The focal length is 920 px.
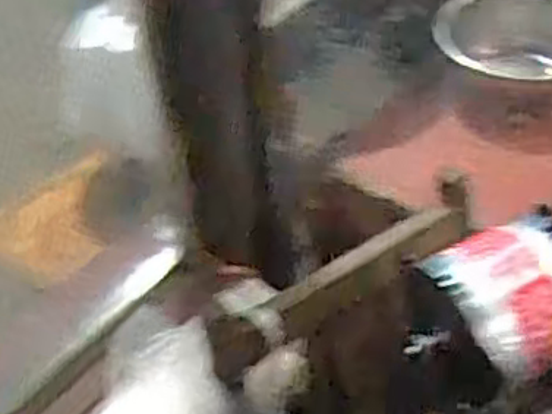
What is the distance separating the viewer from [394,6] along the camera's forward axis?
1.25m

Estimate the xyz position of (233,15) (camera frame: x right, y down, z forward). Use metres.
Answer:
(-0.051, -0.233, 1.121)

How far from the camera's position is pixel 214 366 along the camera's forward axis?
91.0cm

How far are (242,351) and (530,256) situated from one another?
288mm

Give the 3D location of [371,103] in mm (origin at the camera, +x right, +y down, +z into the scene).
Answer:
(130, -142, 1250)

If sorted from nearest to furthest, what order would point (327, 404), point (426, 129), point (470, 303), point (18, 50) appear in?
1. point (470, 303)
2. point (327, 404)
3. point (426, 129)
4. point (18, 50)

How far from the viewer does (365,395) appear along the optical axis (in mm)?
1118

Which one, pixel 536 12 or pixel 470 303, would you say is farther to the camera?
pixel 536 12

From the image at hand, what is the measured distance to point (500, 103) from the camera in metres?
1.24

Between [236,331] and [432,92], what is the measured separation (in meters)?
0.50

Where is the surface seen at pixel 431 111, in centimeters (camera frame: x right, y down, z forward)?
(20.8, -12.7, 122.5)

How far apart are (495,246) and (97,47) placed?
65.0cm

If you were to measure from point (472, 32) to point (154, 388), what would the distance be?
0.68 metres

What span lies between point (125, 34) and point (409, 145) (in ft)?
1.31

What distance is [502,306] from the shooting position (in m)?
0.82

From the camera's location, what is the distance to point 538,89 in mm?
1239

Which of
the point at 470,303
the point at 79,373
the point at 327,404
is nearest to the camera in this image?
the point at 470,303

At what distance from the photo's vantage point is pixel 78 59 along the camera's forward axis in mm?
1344

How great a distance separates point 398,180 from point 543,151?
0.666 ft

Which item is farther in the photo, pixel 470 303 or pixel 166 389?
pixel 166 389

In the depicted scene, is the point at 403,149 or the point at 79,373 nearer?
the point at 79,373

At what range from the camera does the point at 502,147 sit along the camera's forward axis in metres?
1.25

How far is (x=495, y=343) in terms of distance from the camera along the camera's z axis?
0.83 meters
